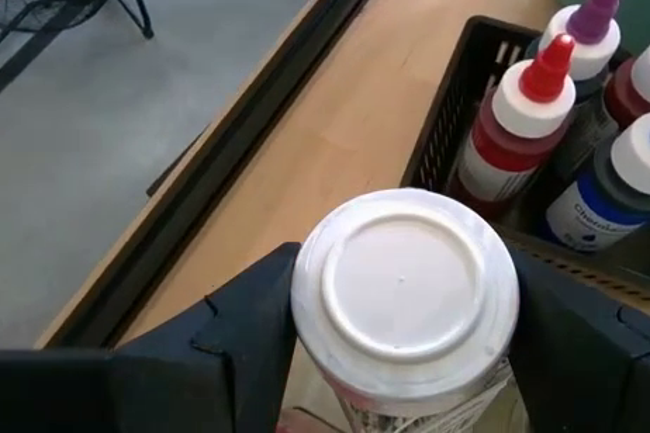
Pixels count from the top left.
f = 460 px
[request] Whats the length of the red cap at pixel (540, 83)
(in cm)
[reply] 2.6
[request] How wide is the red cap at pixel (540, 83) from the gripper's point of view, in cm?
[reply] 1.2
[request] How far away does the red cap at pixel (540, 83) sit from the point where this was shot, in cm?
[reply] 15.9
